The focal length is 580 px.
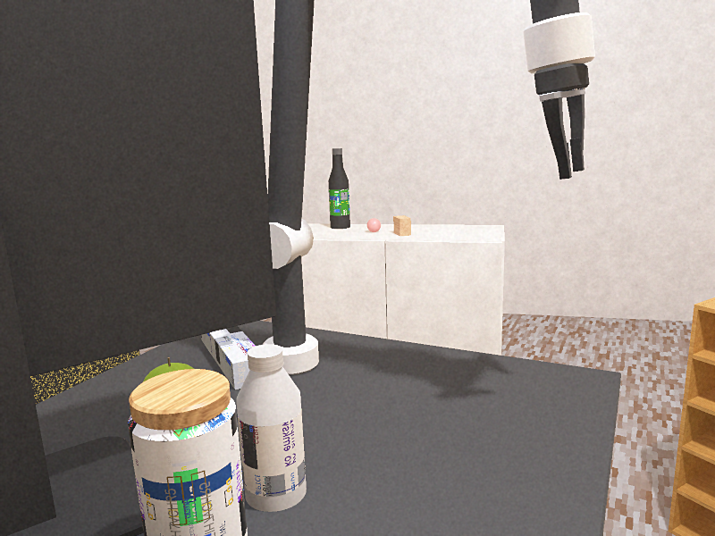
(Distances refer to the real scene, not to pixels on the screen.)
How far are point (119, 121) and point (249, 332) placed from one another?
0.503 meters

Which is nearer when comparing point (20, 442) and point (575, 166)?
point (20, 442)

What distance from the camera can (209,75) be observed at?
0.523 metres

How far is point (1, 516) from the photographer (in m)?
0.463

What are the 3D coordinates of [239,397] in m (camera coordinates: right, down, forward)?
(-0.101, 0.111, 0.494)

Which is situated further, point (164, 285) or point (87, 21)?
point (164, 285)

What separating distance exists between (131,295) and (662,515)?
1940 mm

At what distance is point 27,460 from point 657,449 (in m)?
2.312

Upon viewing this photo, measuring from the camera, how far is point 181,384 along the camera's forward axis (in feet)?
1.374

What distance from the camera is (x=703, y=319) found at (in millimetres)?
1625

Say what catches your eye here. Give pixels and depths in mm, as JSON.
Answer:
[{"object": "bottle", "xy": [271, 432], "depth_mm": 483}, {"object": "jar", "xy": [187, 456], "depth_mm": 387}]

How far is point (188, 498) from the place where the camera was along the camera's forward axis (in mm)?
395

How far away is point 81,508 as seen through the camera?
0.498 meters

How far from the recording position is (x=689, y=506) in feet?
5.915

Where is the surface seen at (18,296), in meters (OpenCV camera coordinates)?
(-0.272, 0.023, 0.465)

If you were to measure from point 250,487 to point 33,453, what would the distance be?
17.7 cm

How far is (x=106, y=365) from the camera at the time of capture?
1092 millimetres

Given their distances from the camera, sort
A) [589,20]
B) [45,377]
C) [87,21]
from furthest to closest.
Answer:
1. [45,377]
2. [589,20]
3. [87,21]
